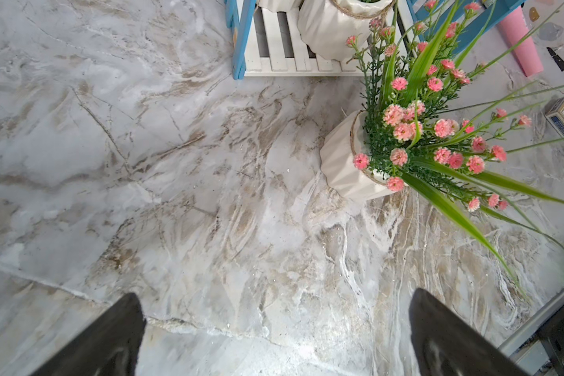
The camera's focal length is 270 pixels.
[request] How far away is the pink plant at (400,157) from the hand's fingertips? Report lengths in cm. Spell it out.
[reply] sixteen centimetres
